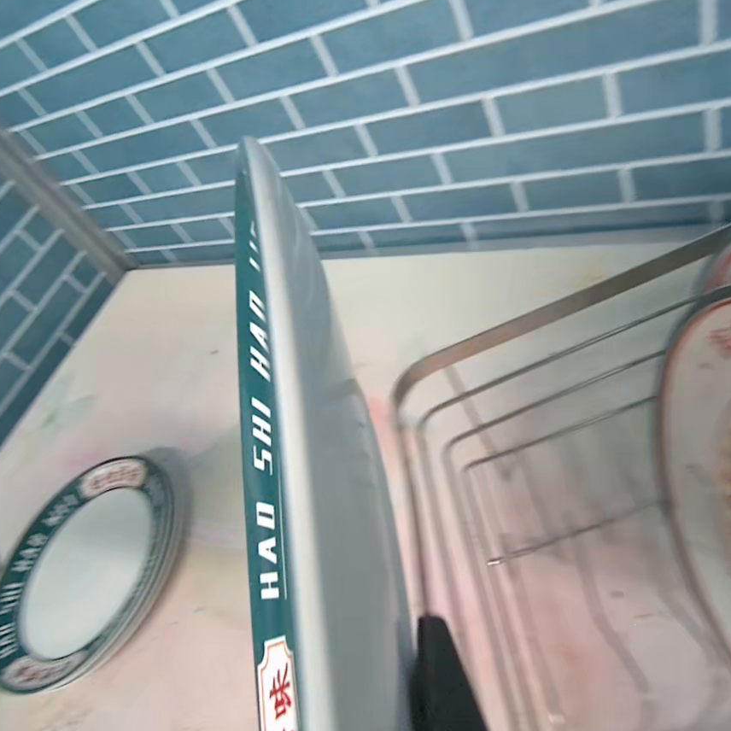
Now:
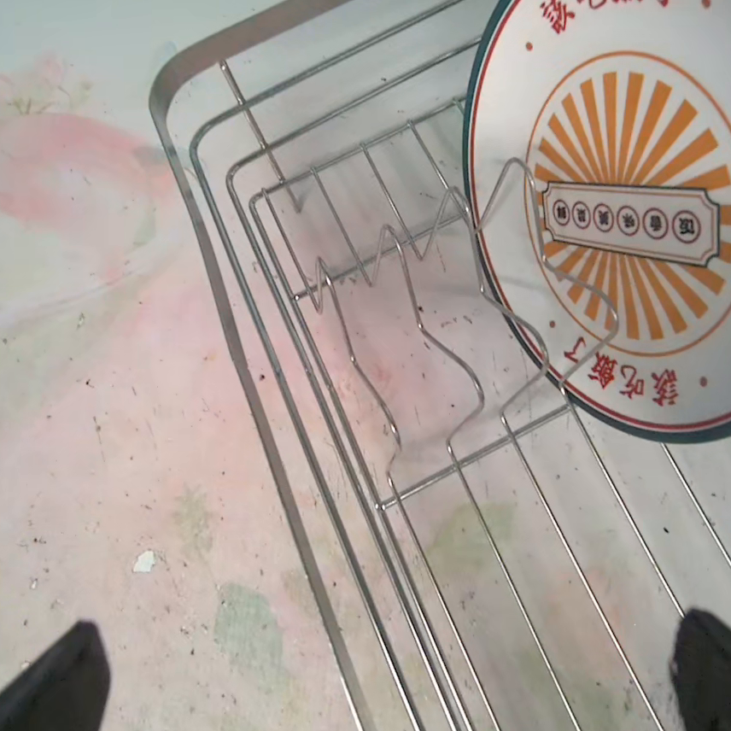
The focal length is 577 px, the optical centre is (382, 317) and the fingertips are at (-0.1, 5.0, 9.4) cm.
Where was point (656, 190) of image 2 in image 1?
out of view
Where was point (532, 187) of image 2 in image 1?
[720, 491]
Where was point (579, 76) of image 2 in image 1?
out of view
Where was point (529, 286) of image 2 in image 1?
[726, 592]
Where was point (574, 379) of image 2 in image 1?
out of view
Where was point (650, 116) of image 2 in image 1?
out of view
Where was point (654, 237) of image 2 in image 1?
out of view
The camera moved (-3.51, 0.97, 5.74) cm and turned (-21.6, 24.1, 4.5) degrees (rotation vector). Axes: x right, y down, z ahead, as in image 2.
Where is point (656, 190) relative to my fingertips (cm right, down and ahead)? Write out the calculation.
Same point in image 1: out of view, so can't triangulate
Depth by eye ≈ 21.2 cm
Right of the camera ≈ 10.1 cm
Down from the camera ≈ -4.4 cm
From the fingertips = (right, down, depth) - fingertips = (10.1, -4.4, 21.2) - (-0.1, 5.0, 9.4) = (10.2, -9.4, 11.8) cm
If I closed now, would that point be between the fingertips? no
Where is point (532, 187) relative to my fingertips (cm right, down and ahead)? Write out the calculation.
Same point in image 1: (720, 491)
Lens distortion: small
With the camera's turn undone = (720, 491) rotated by (21.6, -24.1, -4.5) degrees = (441, 244)
Shift in x = 441 - 532 = -91 px
Pixels from centre = 441 - 382 = 59 px
Depth = (focal length * move right - pixels from centre * move ahead) / shift = (577 * (-3.51) - 59 * 5.74) / (-91) = (-2025.27 - 338.66) / (-91) = -2363.93 / (-91) = 26.0 cm
Right of the camera ≈ 6.8 cm
Down from the camera ≈ -5.5 cm
From the fingertips = (right, down, depth) - fingertips = (6.8, -5.5, 26.0) - (-0.1, 5.0, 9.4) = (6.9, -10.5, 16.6) cm
If I closed now, would that point be between the fingertips? no
